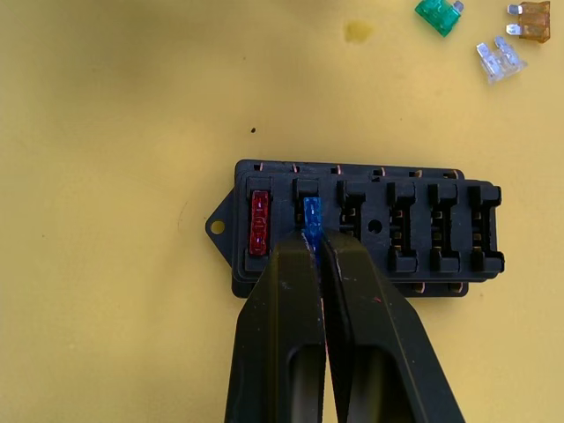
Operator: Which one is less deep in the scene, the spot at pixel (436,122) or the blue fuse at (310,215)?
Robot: the blue fuse at (310,215)
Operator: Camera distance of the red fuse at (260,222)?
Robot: approximately 10.9 centimetres
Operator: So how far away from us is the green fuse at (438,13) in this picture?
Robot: approximately 14.9 centimetres
